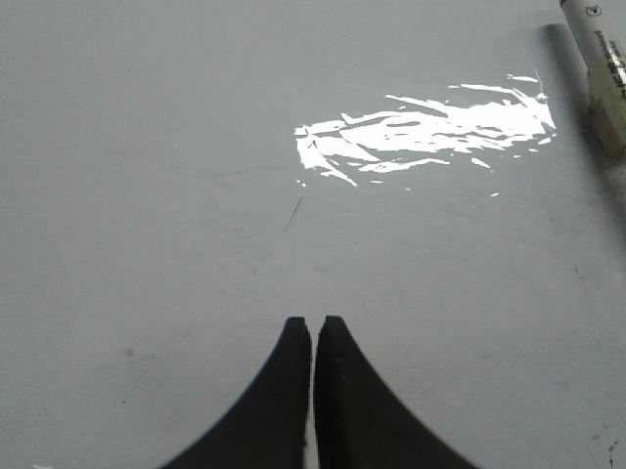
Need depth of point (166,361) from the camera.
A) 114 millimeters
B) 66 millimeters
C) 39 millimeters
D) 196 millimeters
D
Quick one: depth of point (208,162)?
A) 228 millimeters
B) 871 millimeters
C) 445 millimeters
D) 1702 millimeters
A
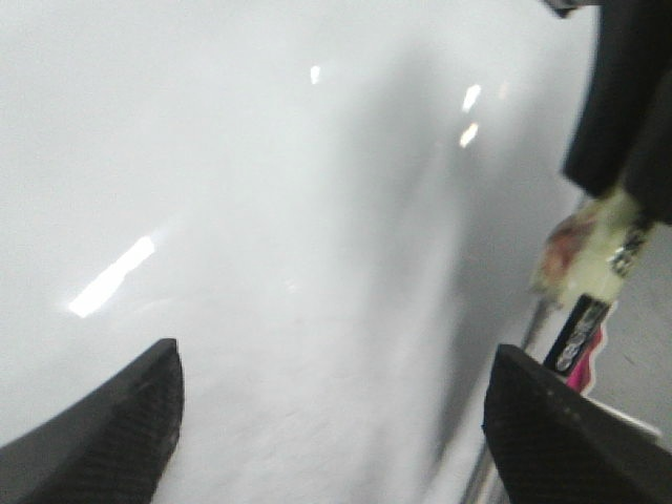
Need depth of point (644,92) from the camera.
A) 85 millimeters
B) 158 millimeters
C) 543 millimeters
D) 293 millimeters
B
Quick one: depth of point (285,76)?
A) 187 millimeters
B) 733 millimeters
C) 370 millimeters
A
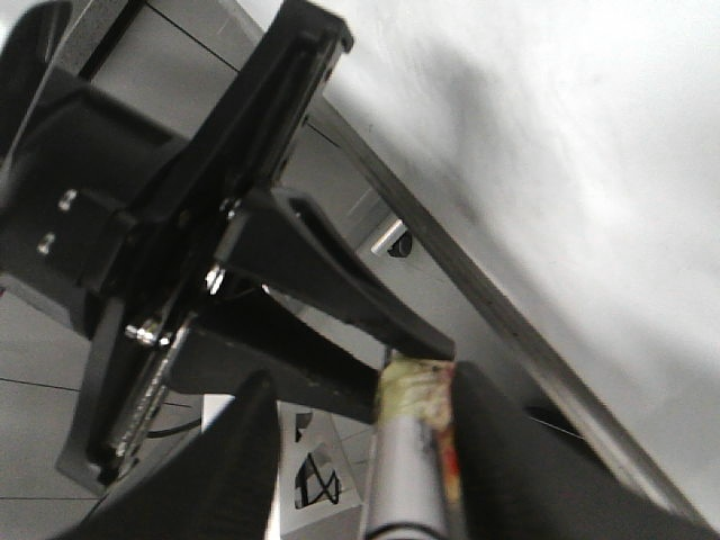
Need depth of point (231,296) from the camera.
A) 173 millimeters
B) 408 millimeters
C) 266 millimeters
A
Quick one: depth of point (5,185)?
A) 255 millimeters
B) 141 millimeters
B
